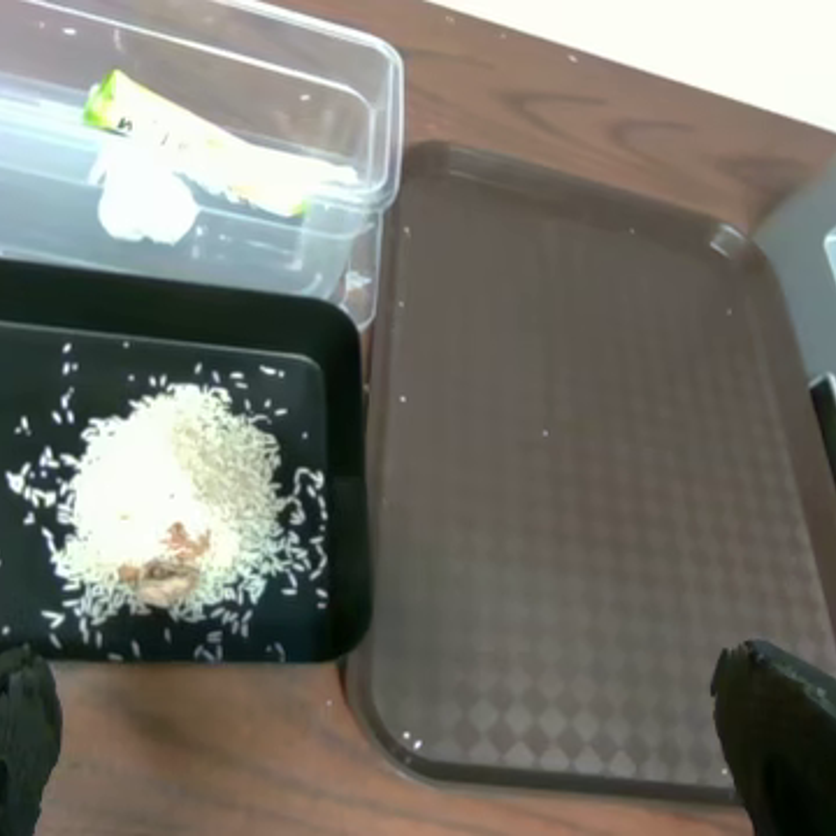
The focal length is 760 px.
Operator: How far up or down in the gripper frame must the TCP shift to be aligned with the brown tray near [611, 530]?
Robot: Down by 16.7 cm.
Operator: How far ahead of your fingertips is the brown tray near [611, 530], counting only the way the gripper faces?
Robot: 27.8 cm.
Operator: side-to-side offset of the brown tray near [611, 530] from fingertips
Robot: Right by 12.7 cm.
